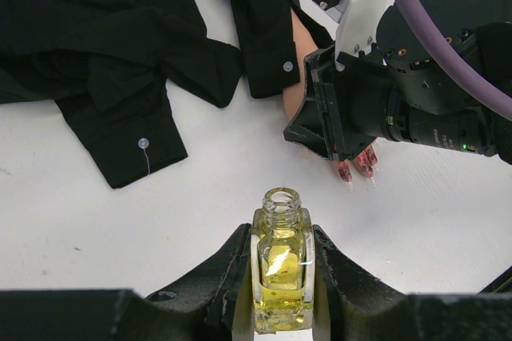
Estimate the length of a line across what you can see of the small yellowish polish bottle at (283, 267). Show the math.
True size ≈ 5.0 cm
Endpoints: (278, 188), (287, 330)
Apparent size = √((287 - 278)² + (330 - 188)²) = 142 px
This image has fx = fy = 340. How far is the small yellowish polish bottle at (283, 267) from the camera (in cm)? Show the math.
Distance from the camera = focal length · true size / apparent size = 340 · 5.0 / 142 = 12.0 cm
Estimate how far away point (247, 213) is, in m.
0.382
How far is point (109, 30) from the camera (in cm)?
35.4
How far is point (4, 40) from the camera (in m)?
0.346
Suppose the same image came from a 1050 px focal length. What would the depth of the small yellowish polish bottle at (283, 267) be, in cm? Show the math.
Distance from the camera = focal length · true size / apparent size = 1050 · 5.0 / 142 = 37.0 cm
